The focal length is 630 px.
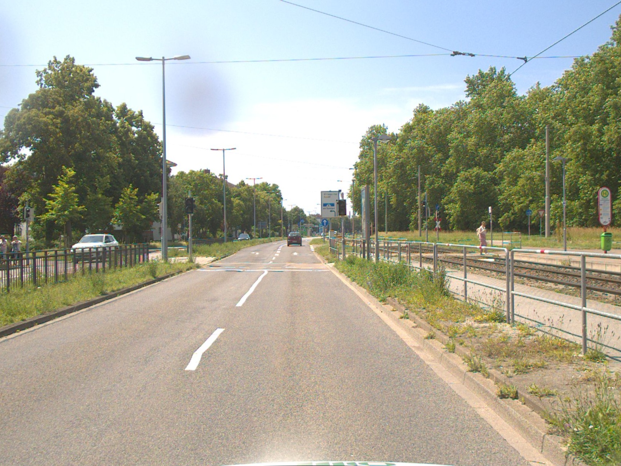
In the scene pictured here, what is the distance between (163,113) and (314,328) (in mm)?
19228

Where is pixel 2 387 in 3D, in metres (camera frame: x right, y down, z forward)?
(-2.99, 1.43, 6.10)

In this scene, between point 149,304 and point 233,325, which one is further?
point 149,304

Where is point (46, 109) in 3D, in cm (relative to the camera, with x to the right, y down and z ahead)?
(-2265, -1010, 5378)

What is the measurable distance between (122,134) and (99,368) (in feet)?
222

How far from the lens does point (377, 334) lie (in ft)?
30.5

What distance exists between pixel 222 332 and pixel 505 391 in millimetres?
5133

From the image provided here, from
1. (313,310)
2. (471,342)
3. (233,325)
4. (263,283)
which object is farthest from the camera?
(263,283)

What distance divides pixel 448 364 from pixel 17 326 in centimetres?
649

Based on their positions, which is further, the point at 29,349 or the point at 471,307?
the point at 471,307

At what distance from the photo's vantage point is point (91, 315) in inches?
452

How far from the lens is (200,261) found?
31714 mm

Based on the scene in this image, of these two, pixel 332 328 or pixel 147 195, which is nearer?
pixel 332 328

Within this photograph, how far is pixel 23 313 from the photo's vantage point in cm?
1025

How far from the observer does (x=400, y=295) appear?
12.1 m

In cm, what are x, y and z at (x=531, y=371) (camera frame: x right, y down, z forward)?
(204, 122, 579)

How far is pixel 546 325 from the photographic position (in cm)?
752

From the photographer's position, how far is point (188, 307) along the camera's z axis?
41.6 feet

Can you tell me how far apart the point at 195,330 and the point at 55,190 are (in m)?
49.1

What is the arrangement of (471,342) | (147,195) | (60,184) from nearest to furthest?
1. (471,342)
2. (60,184)
3. (147,195)

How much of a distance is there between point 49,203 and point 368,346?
141ft

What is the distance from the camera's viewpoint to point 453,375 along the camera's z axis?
6.66 m

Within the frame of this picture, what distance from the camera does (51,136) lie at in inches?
2009
